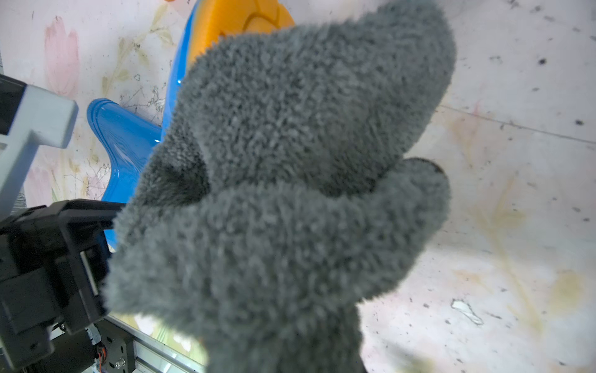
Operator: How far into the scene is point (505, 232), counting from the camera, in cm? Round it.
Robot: ~12 centimeters
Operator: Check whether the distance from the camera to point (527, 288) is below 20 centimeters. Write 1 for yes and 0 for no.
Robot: 1
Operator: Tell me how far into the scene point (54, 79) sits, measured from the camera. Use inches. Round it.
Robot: ~13 inches
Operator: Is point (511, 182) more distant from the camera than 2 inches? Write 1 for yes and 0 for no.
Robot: 1
